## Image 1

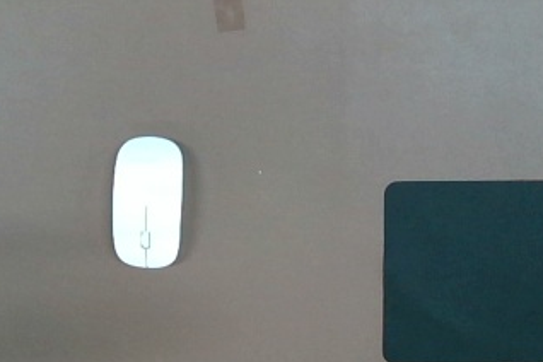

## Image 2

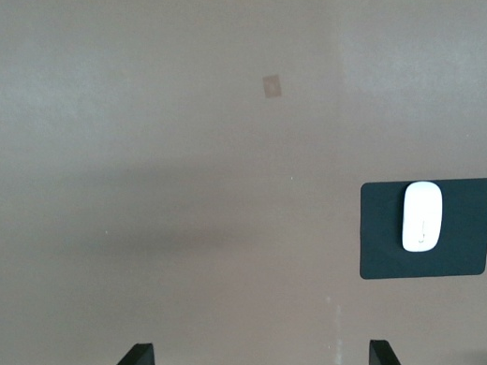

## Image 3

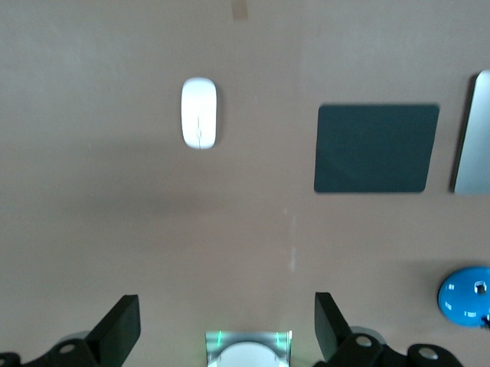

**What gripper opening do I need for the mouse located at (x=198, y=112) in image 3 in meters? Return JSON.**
{"result_m": 0.059}

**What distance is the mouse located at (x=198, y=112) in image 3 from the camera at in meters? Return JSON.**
{"result_m": 0.498}

